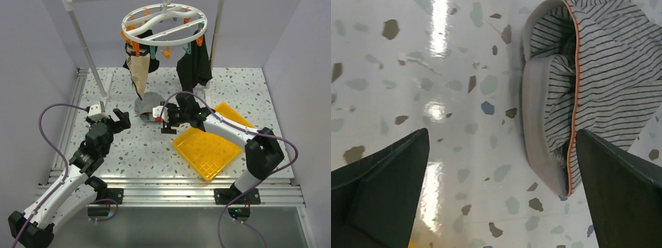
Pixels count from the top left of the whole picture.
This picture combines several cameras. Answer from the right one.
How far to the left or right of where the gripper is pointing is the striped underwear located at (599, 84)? 9.0cm right.
